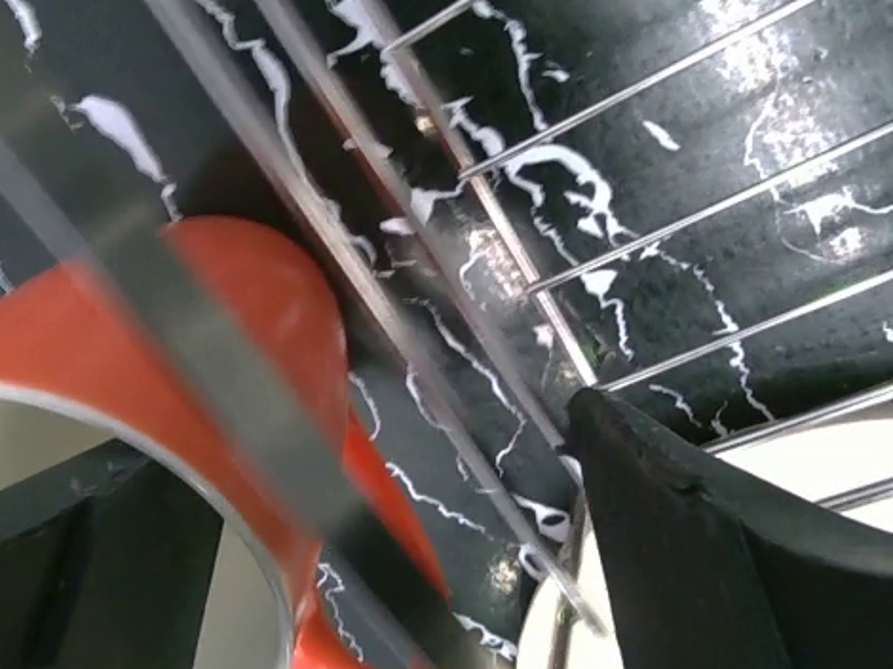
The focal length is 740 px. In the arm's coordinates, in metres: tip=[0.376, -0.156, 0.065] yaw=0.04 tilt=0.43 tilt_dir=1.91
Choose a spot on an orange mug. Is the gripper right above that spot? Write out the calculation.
Orange mug: pixel (40, 379)
Spot straight below the gripper: (440, 289)
Error right in the picture ≈ -0.049 m
Error up in the picture ≈ 0.025 m, ignoring height (the point only appears below the landing spot because of the viewpoint)
Picture right, in the arm's axes = (cos(yaw), sin(yaw)) = (cos(0.04), sin(0.04)) = (0.999, 0.040)
Picture up, in the arm's axes = (-sin(yaw), cos(yaw)) = (-0.040, 0.999)
Move = error right · picture right + error up · picture up = -0.049 · (0.999, 0.040) + 0.025 · (-0.040, 0.999) = (-0.050, 0.023) m
Goal = tip + move = (0.376, -0.156) + (-0.050, 0.023) = (0.326, -0.133) m
Length of the move = √((-0.050)² + 0.023²) = 0.055 m
Lined up (within 0.02 m)? 0.055 ≥ 0.02, so no
